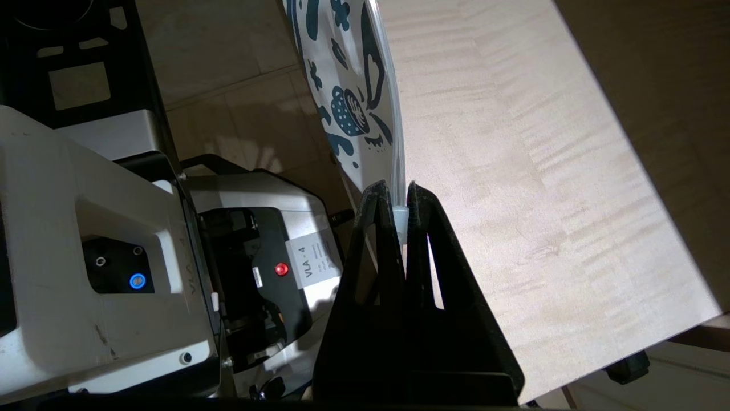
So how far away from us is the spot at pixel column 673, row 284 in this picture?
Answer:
about 10.4 inches
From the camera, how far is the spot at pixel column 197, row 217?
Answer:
about 17.9 inches
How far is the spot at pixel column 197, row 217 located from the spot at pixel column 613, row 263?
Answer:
about 17.1 inches
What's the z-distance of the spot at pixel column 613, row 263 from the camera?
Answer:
about 10.4 inches
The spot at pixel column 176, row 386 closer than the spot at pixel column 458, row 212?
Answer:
nope
